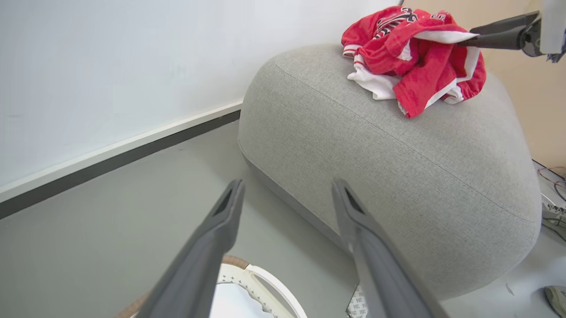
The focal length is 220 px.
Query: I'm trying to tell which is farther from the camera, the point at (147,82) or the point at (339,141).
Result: The point at (147,82) is further.
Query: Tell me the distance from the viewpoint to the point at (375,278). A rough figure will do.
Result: That's 0.06 meters.
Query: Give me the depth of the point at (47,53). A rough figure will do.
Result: Roughly 0.32 meters.
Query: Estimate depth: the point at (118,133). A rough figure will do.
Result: Maybe 0.49 meters.
